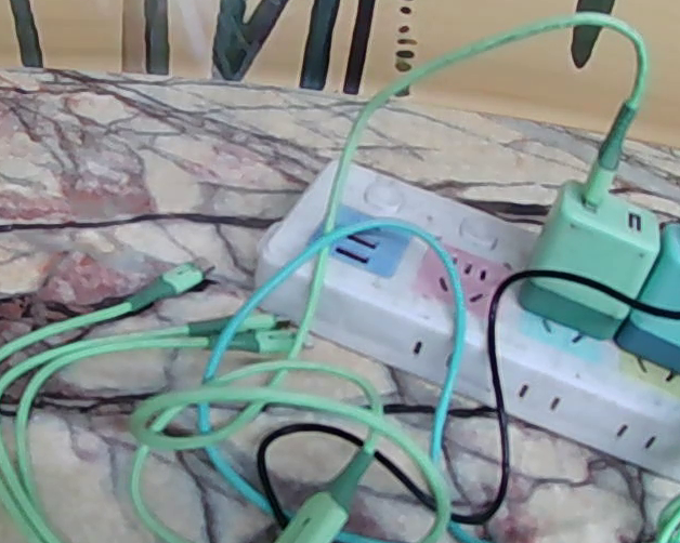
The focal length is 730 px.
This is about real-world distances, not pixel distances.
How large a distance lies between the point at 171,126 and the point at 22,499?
229mm

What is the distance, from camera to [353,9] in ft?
1.382

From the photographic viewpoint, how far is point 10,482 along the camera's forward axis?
0.634 ft

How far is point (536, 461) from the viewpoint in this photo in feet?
0.815

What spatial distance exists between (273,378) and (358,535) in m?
0.066

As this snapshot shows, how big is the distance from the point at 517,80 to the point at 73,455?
1.221 feet

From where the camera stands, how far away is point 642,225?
0.236 m

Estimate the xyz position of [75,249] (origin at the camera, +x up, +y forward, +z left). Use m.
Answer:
(0.009, 0.283, 0.108)

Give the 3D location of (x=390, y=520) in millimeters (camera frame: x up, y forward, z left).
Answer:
(-79, 220, -18)

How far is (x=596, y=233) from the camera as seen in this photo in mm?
230

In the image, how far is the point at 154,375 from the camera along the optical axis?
0.245 m

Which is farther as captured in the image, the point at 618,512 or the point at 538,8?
the point at 538,8

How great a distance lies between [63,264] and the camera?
27.5 centimetres

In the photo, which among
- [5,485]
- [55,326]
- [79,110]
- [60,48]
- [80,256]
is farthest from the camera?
[60,48]

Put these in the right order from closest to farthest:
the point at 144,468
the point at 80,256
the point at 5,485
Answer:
1. the point at 5,485
2. the point at 144,468
3. the point at 80,256

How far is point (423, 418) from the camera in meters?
0.254

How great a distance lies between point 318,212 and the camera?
279 mm

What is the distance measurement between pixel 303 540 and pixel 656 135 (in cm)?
43.5

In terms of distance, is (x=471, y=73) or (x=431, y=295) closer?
(x=431, y=295)

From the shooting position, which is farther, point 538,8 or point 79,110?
point 538,8

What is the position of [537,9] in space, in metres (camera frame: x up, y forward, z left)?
(0.165, 0.431, -0.133)

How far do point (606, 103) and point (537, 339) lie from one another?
29.7cm

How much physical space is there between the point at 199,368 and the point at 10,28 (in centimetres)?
28.6
